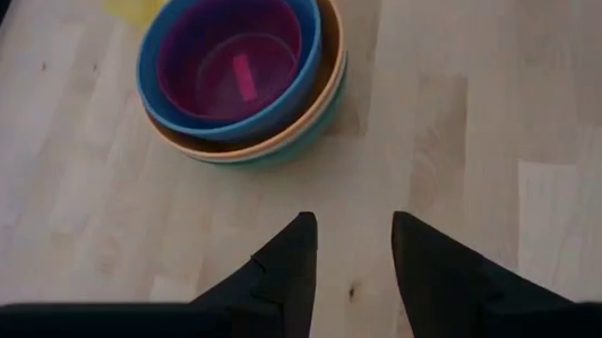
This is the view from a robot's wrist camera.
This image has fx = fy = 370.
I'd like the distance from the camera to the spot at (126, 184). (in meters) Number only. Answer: 0.372
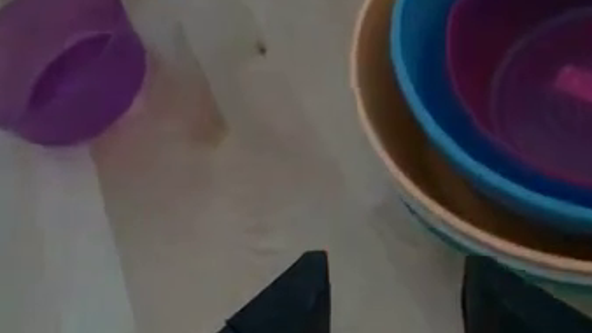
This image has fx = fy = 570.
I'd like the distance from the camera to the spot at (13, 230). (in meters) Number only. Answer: 0.354
